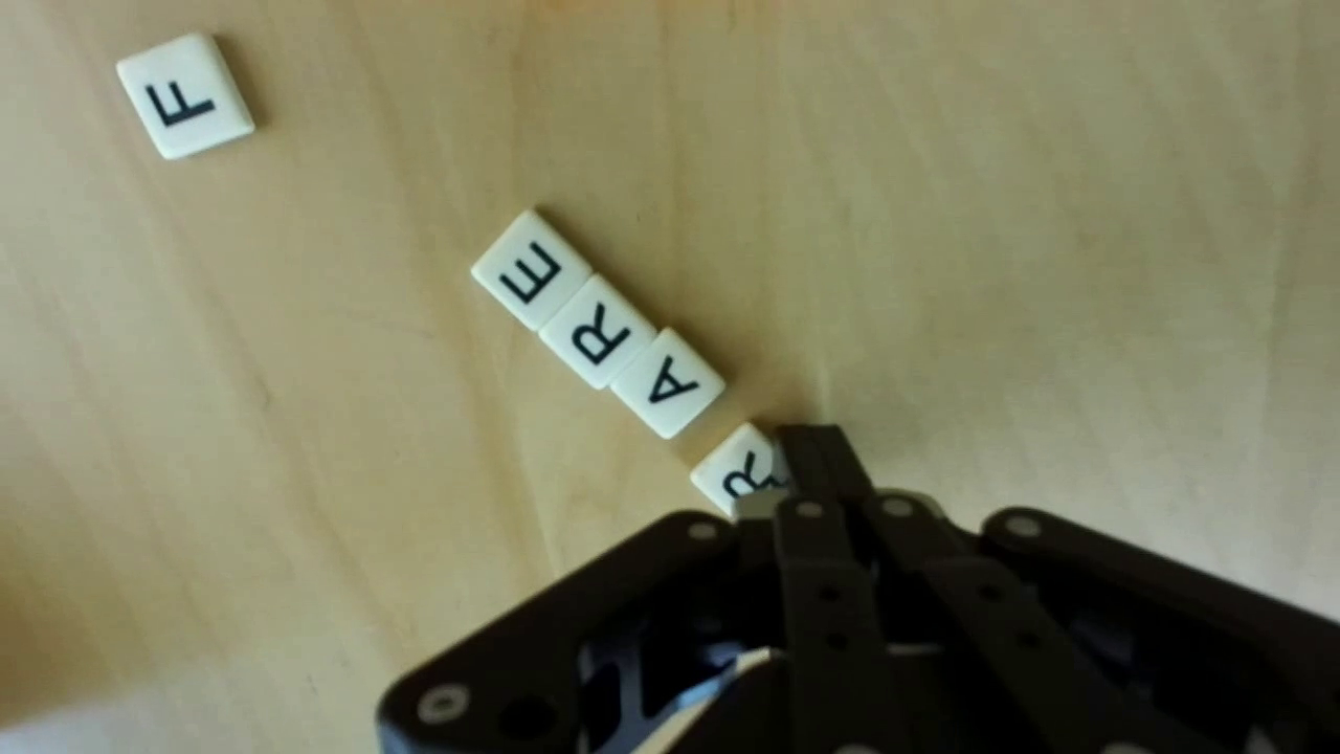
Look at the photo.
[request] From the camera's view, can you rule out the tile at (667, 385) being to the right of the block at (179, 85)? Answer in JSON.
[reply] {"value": "no"}
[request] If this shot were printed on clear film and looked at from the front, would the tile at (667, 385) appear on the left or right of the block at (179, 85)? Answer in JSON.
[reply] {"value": "right"}
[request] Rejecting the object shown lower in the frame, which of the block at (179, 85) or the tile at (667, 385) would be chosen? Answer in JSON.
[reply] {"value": "the block"}
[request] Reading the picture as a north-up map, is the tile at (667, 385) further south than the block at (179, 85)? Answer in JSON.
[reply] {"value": "yes"}
